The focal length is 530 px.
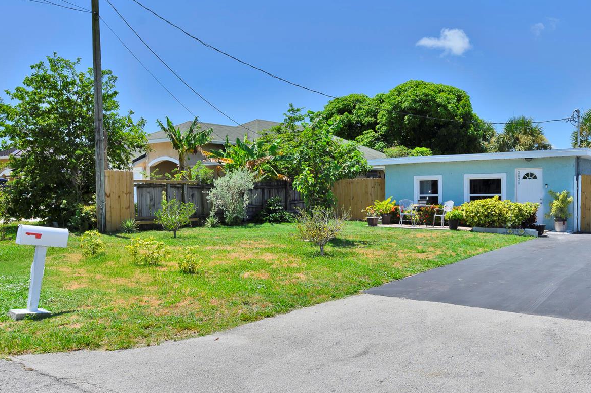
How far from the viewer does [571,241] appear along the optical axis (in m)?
13.9

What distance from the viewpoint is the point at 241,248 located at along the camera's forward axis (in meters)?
12.2

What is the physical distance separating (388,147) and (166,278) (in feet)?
100

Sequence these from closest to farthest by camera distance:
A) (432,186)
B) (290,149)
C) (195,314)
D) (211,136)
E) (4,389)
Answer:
(4,389), (195,314), (290,149), (432,186), (211,136)

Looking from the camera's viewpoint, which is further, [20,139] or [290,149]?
[20,139]

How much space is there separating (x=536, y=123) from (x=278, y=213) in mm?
23167

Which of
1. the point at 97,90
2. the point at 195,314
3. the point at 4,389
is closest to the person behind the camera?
the point at 4,389

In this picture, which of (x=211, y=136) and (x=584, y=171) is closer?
(x=584, y=171)

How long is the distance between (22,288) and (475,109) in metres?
37.7

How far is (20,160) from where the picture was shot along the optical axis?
17.4 metres

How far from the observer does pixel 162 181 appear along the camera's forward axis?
1928cm

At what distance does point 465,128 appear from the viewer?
38.3 m

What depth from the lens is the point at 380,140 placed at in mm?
38462

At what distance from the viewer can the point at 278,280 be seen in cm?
834

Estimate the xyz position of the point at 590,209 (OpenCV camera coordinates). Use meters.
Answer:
(10.06, 0.41, 16.78)

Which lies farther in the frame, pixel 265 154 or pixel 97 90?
pixel 265 154

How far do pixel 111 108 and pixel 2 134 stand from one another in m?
3.01

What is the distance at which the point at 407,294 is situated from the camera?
757 centimetres

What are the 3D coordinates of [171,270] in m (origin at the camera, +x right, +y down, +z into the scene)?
(-2.06, 1.28, 9.46)

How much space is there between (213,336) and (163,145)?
107 ft

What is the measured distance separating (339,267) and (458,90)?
3373cm

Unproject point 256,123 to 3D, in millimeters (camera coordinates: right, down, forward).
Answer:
(-2709, -5387, 40853)

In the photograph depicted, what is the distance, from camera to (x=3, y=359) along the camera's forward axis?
521cm
